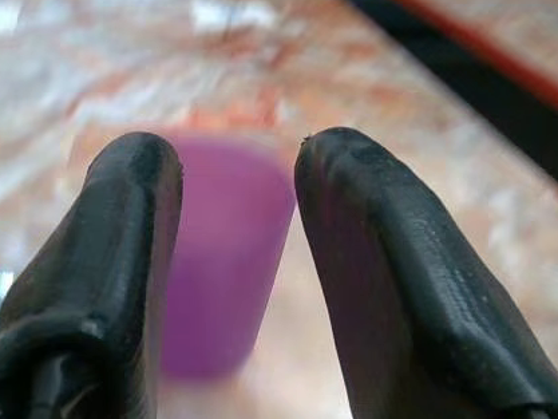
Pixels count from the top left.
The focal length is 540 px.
Let me know the depth of point 458,257.
Answer:
6.5 cm.
Would point 6,52 be more than 100 cm from the camera in this shot? True or false?
Answer:
False.
Does point 129,107 sit beyond the 65 cm mark from the camera? True or false?
Answer:
False.
Estimate how far from the lens point 364,83 is.
Answer:
48.7 cm.
How much distance separates the camera from point 545,60?
Answer:
52.4 cm.
Need to know if point 15,197 is further from the camera than point 44,121. True or false?
Answer:
False.
Between point 129,107 and point 545,60, how far is it?
Answer:
38.6 cm.
How far is point 364,83 to point 15,197?
Answer:
31.4 cm.
